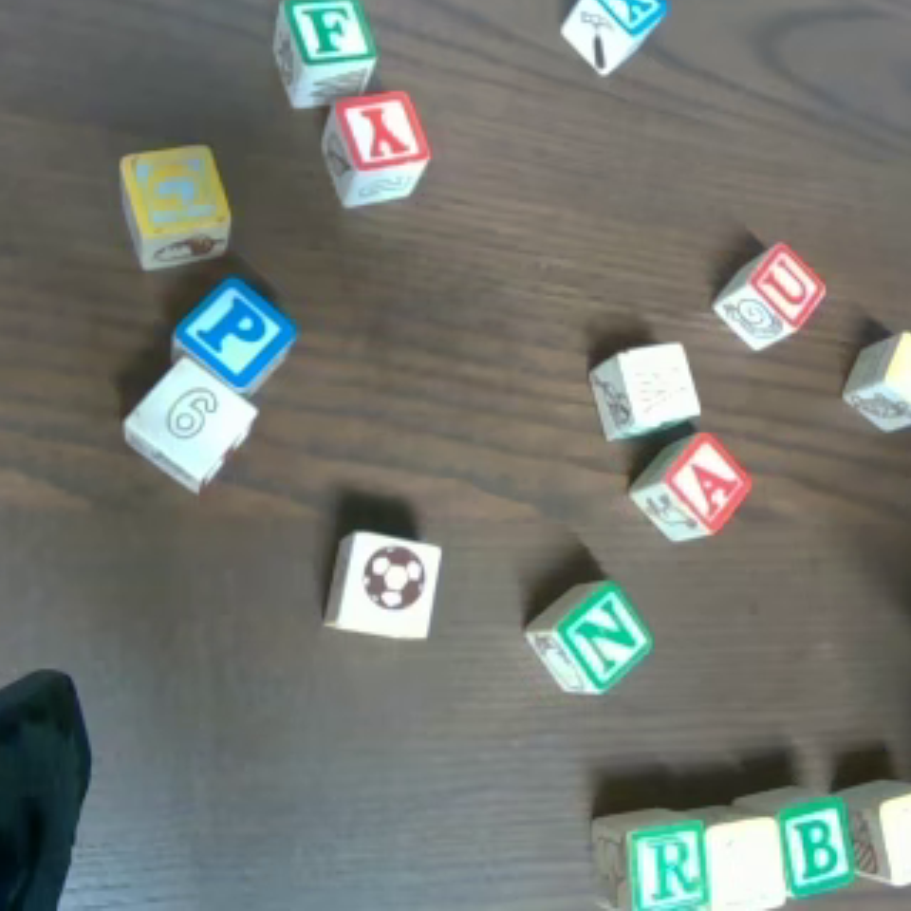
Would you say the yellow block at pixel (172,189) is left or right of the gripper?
left
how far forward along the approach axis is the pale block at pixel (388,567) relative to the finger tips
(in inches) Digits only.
7.0
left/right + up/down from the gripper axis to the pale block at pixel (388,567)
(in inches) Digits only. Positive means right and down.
[-1.8, 4.4]
